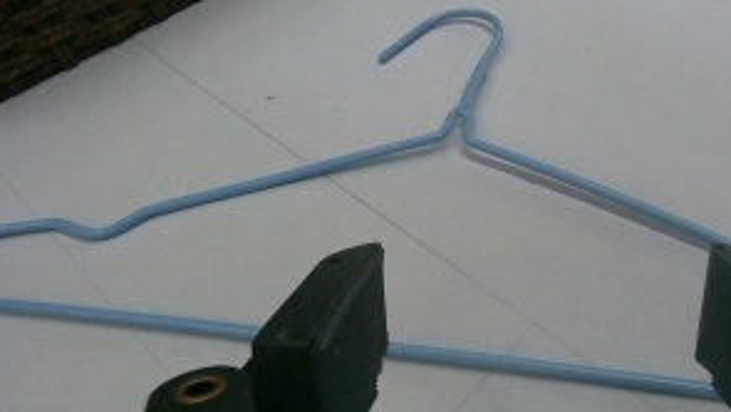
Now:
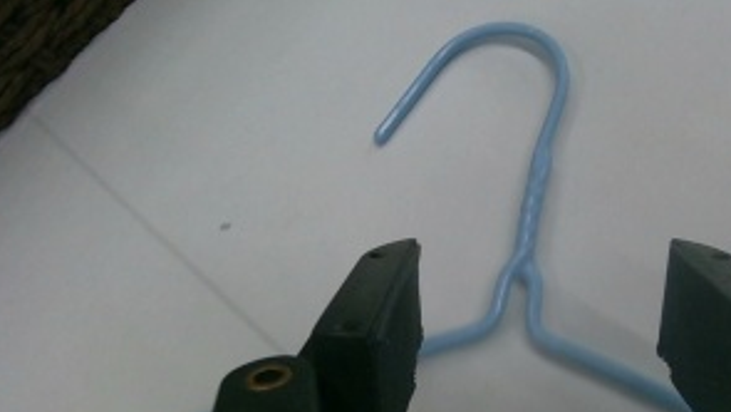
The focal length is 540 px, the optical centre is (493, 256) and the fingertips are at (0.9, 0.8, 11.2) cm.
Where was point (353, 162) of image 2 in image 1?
[362, 70]
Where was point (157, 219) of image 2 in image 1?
[220, 93]
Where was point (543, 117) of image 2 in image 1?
[486, 50]
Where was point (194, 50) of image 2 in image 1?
[261, 15]
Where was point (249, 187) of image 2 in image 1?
[289, 79]
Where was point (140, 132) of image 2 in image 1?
[215, 52]
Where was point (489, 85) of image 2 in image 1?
[455, 42]
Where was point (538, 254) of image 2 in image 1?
[475, 110]
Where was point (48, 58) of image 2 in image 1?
[161, 6]
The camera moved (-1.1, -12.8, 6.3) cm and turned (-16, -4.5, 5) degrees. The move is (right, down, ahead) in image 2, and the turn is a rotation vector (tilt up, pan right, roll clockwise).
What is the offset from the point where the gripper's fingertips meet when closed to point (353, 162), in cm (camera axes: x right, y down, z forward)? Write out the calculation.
Same point in image 1: (362, 70)
Lens distortion: small
Without the rotation = (362, 70) rotated by (16, 4.5, -5) degrees = (366, -103)
Shift in y = -103 − 162 = -265 px
Pixels from centre = -103 − 256 = -359 px
Depth = (focal length × move down − pixels from centre × move ahead) ÷ shift = (540 × (-12.8) − (-359) × 6.3) ÷ (-265) = (-6912 − (-2261.7)) ÷ (-265) = -4650.3 ÷ (-265) = 17.5 cm
Right of the camera = (x − centre x) × depth ÷ focal length = (353 − 493) × 17.5 ÷ 540 = -4.5 cm
Down from the camera = (y − centre y) × depth ÷ focal length = (162 − 256) × 17.5 ÷ 540 = -3.0 cm
From the fingertips = (right, down, depth) − fingertips = (-4.5, -3.0, 17.5) − (0.9, 0.8, 11.2) = (-5.4, -3.8, 6.3) cm
Between the fingers? no
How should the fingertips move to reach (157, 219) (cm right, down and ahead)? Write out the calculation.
Same point in image 1: (220, 93)
Lens distortion: small
Without the rotation = (220, 93) rotated by (16, 4.5, -5) degrees = (220, -54)
Shift in y = -54 − 219 = -273 px
Pixels from centre = -54 − 256 = -310 px
Depth = (focal length × move down − pixels from centre × move ahead) ÷ shift = (540 × (-12.8) − (-310) × 6.3) ÷ (-273) = (-6912 − (-1953)) ÷ (-273) = -4959 ÷ (-273) = 18.2 cm
Right of the camera = (x − centre x) × depth ÷ focal length = (157 − 493) × 18.2 ÷ 540 = -11.3 cm
Down from the camera = (y − centre y) × depth ÷ focal length = (219 − 256) × 18.2 ÷ 540 = -1.2 cm
From the fingertips = (right, down, depth) − fingertips = (-11.3, -1.2, 18.2) − (0.9, 0.8, 11.2) = (-12.2, -2.0, 7.0) cm
Between the fingers? no
